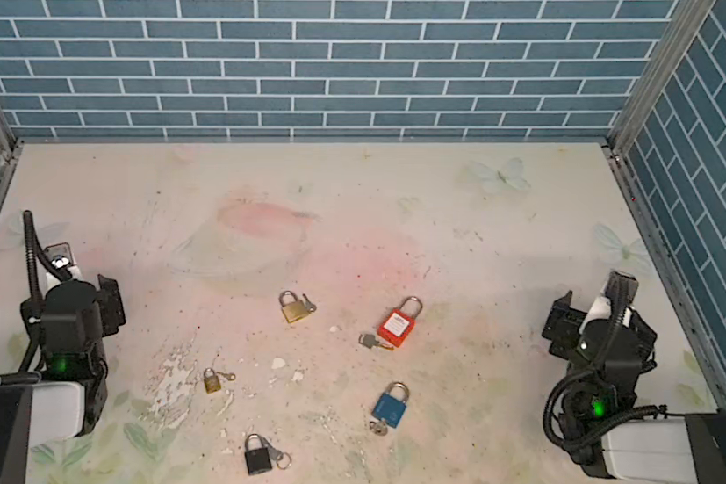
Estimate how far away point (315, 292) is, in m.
1.028
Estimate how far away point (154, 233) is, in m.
1.106
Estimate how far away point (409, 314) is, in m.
0.993
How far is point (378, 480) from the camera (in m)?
0.845
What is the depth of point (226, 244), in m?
1.083
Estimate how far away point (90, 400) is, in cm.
70.2
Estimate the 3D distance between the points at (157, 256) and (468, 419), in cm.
54.3
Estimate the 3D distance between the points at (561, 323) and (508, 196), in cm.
37.2
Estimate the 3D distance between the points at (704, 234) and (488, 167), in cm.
36.0
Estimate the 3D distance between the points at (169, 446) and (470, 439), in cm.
40.8
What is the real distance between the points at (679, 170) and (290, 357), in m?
0.738
